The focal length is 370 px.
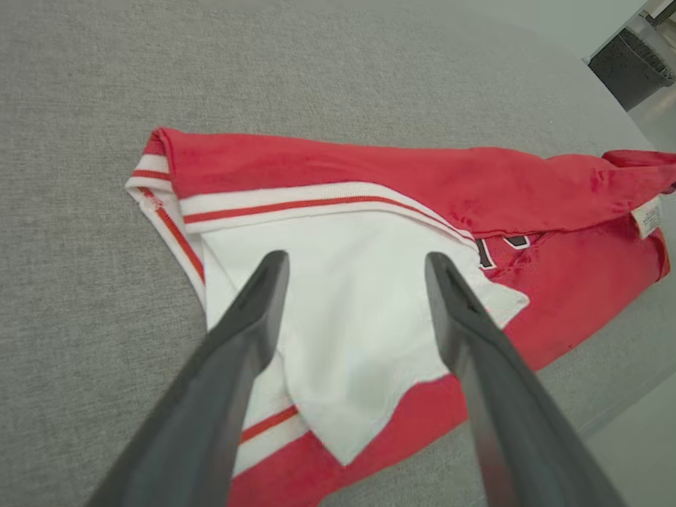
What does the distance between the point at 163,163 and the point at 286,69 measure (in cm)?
11.7

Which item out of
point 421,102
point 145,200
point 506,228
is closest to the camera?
point 145,200

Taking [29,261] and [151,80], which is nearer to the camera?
[29,261]

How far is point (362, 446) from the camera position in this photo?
0.159m

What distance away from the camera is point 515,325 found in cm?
22.9

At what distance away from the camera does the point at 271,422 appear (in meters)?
0.145

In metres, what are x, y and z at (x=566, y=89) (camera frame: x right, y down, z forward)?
(0.291, -0.210, 0.449)

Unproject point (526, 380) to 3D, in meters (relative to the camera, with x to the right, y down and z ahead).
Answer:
(0.035, 0.023, 0.067)

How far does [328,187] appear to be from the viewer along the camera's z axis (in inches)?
7.75

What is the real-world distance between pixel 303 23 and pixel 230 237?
20.0cm

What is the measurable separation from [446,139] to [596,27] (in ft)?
3.357

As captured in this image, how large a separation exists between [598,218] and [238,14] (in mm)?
314

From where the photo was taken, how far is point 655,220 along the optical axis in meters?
0.305

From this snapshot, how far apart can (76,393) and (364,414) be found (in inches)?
4.46

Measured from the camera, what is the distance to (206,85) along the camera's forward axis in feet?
0.682

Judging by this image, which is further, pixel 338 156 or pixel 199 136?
pixel 338 156

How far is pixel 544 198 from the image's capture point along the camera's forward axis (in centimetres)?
27.6

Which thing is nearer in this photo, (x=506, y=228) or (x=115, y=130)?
(x=115, y=130)

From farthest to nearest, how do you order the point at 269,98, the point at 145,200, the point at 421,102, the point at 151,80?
the point at 421,102
the point at 269,98
the point at 151,80
the point at 145,200

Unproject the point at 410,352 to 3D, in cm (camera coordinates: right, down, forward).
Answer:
(3.7, 5.0, 18.6)

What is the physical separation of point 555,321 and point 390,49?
0.824 feet

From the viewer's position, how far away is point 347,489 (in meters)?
0.166

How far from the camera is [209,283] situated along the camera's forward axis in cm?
16.1
